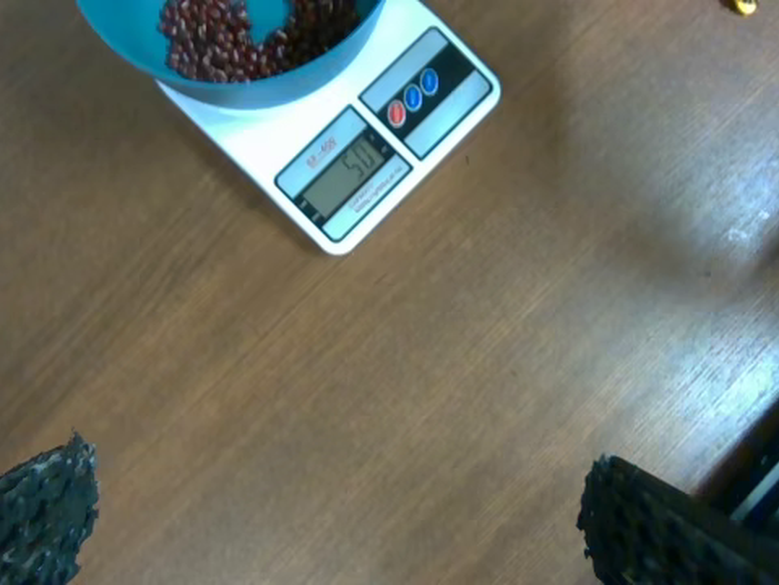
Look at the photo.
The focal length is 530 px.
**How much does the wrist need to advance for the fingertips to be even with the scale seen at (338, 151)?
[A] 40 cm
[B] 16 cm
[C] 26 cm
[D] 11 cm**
[C]

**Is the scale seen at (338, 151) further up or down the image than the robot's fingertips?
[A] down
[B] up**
[B]

